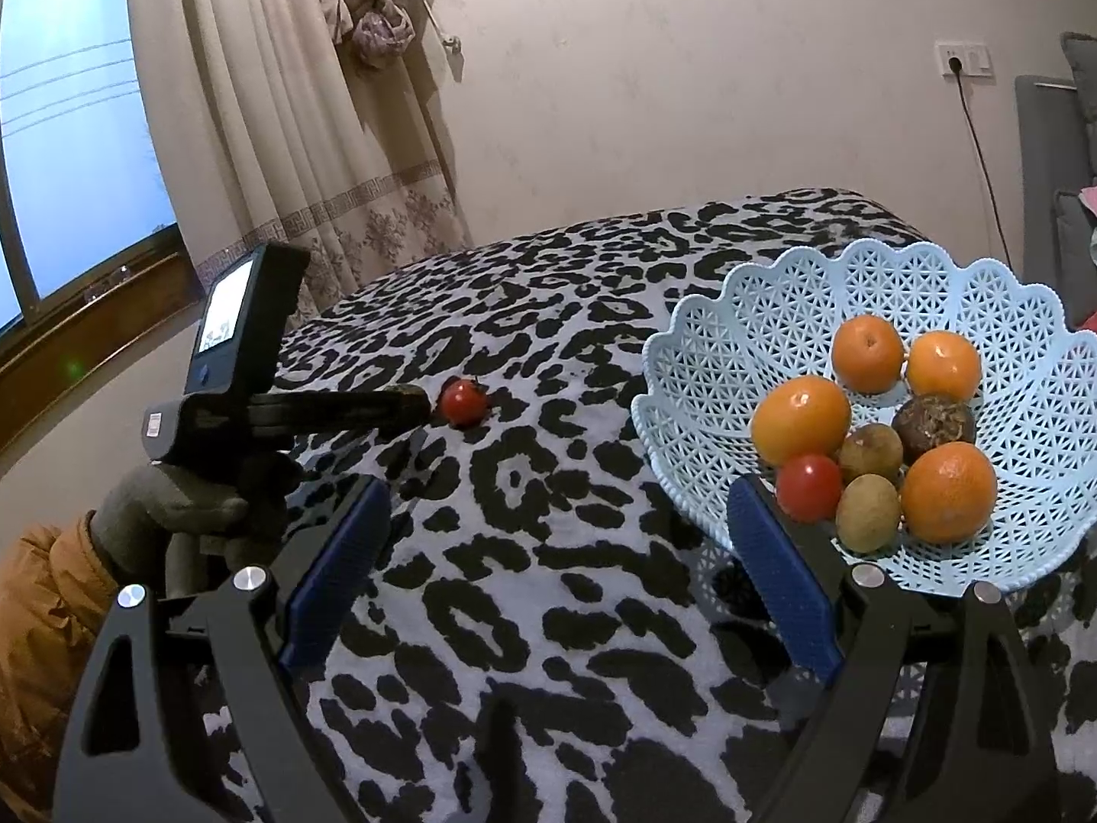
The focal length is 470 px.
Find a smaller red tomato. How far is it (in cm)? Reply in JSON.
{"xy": [464, 403], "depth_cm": 28.6}
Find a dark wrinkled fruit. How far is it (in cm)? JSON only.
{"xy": [930, 421], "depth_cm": 14.3}
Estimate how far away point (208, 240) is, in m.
0.71
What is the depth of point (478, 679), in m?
0.14
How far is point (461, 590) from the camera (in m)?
0.18
